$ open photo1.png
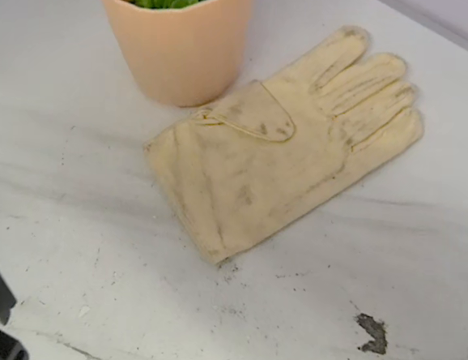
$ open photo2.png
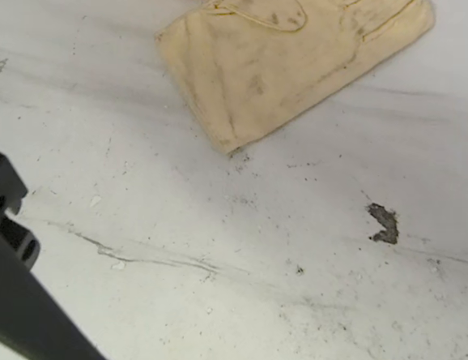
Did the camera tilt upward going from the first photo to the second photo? No.
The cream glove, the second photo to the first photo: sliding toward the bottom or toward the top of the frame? Toward the bottom.
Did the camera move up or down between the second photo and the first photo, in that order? Up.
